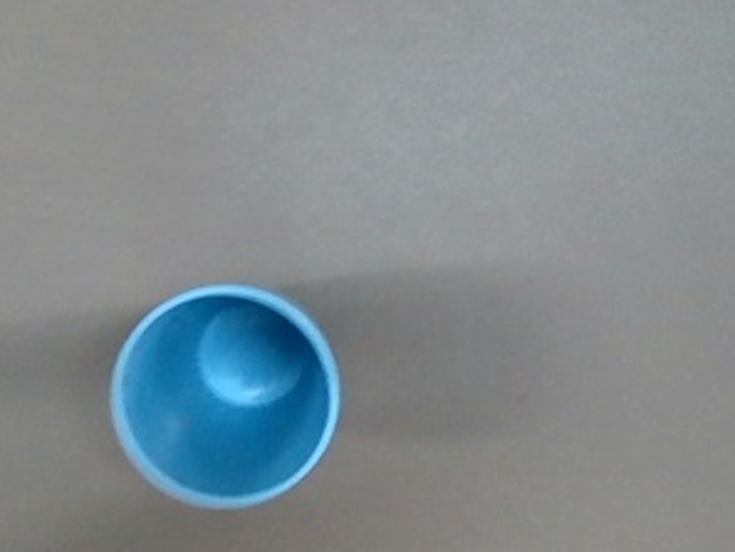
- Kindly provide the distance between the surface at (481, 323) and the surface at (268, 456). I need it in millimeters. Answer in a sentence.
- The direct distance between the surface at (481, 323) and the surface at (268, 456) works out to 121 mm.
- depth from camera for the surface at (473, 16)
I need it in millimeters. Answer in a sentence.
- Judging by eye, the surface at (473, 16) is 432 mm from the camera.
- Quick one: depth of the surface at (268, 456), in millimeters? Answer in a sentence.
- Looking through the camera, the surface at (268, 456) is about 380 mm away.
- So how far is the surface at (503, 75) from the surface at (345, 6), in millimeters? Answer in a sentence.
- Measured point to point, the surface at (503, 75) and the surface at (345, 6) are 76 mm apart.
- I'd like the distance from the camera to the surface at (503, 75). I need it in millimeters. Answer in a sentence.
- In camera coordinates, the surface at (503, 75) has a depth of 434 mm.
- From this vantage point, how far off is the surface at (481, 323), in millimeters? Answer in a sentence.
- The estimated depth of the surface at (481, 323) from the camera is 441 mm.
